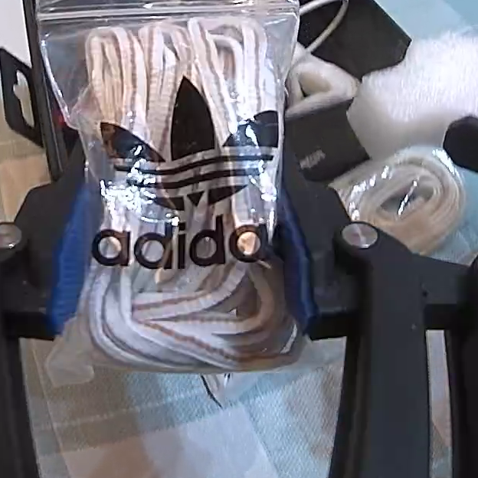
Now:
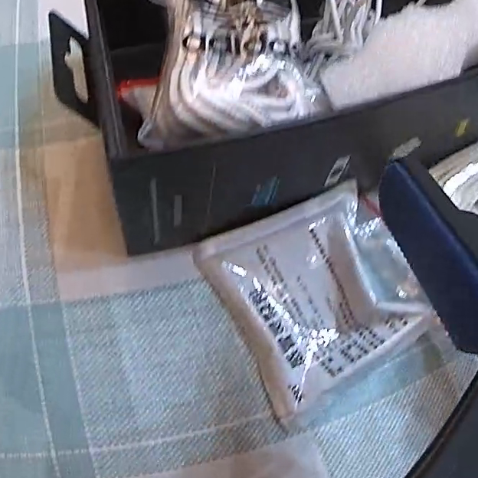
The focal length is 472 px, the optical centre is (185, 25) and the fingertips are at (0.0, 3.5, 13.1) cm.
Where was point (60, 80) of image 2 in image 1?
[10, 108]
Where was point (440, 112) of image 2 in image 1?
[339, 131]
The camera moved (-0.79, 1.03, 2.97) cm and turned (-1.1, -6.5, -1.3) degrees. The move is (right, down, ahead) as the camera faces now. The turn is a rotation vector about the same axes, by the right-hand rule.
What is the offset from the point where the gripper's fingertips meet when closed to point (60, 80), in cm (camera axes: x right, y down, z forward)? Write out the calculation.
Match in image 1: (10, 108)
Lens distortion: too large to triangulate
Depth ≈ 16.8 cm
Right of the camera ≈ -4.6 cm
Down from the camera ≈ 2.0 cm
Offset = (right, down, depth) - fingertips = (-4.6, 2.0, 16.8) - (0.0, 3.5, 13.1) = (-4.6, -1.5, 3.7) cm
Would the fingertips close on that exact spot? no
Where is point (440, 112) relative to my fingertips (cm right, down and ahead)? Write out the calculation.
Match in image 1: (339, 131)
Lens distortion: too large to triangulate
Depth ≈ 15.6 cm
Right of the camera ≈ 9.6 cm
Down from the camera ≈ 3.3 cm
Offset = (right, down, depth) - fingertips = (9.6, 3.3, 15.6) - (0.0, 3.5, 13.1) = (9.6, -0.2, 2.5) cm
Would the fingertips close on that exact spot? no
